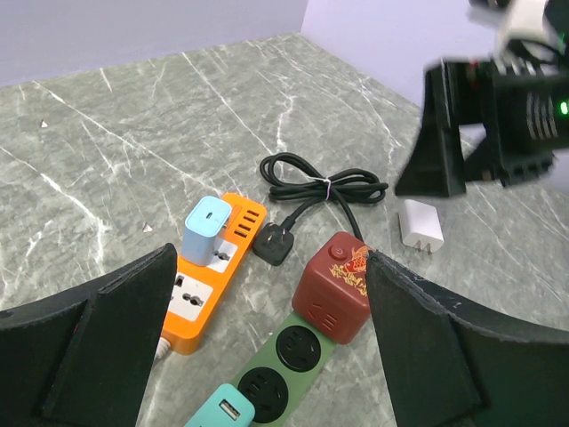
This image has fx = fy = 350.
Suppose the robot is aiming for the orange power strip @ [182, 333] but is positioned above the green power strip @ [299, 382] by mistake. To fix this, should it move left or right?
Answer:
left
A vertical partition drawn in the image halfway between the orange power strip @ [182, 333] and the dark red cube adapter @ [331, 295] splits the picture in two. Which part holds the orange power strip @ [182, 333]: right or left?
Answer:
left
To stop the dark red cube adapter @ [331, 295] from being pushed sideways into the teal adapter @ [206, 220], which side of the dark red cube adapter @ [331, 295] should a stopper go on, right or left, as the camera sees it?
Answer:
left
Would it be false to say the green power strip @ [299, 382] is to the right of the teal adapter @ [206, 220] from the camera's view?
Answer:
no
